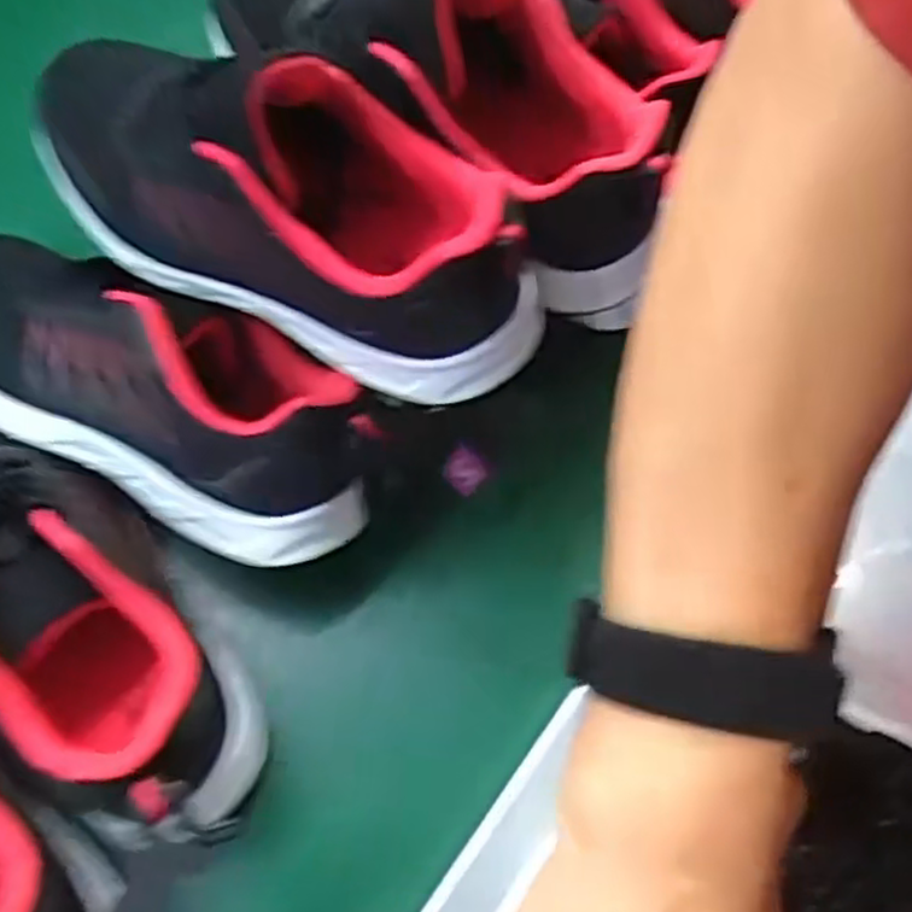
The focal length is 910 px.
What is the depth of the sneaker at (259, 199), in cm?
39.1
